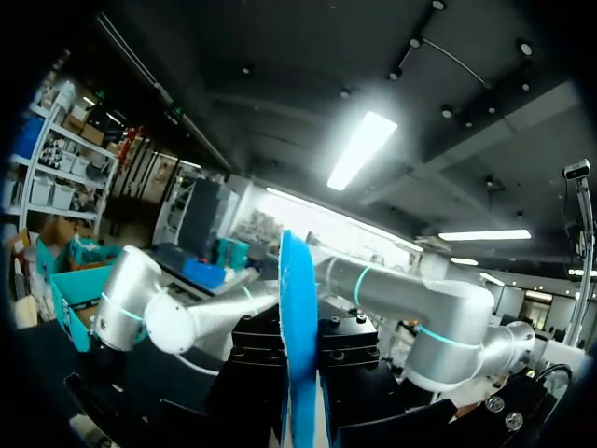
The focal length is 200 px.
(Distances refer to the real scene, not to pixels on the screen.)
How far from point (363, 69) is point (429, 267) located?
22.559 feet

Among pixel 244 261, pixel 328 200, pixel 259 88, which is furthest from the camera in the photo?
pixel 328 200

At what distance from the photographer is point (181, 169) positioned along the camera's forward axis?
3857 mm

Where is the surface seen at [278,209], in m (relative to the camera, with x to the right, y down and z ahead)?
(-0.983, -0.739, 6.637)

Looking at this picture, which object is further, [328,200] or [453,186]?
[328,200]

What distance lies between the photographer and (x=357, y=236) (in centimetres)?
632.4

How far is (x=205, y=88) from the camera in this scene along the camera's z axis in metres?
2.470

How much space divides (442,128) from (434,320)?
111.80 inches

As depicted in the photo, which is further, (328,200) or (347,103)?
(328,200)

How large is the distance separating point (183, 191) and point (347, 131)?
3.562 m

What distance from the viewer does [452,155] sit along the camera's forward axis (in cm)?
196.2

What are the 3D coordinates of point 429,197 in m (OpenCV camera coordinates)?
(2.806, -0.779, 3.865)

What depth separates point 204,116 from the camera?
2970 millimetres

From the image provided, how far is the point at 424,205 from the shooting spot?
4383 millimetres

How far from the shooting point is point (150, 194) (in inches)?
124.08

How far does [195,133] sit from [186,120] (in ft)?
1.719

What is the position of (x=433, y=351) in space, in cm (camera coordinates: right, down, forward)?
(18.7, 17.9, 20.8)

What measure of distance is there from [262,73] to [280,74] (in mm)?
292

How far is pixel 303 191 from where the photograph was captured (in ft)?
20.547

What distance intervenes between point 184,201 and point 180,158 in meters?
1.235

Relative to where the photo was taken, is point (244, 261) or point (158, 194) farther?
point (158, 194)

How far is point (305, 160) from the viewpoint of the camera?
16.196ft

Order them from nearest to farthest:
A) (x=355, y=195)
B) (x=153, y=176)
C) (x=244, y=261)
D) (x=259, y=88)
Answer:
(x=244, y=261) < (x=259, y=88) < (x=153, y=176) < (x=355, y=195)
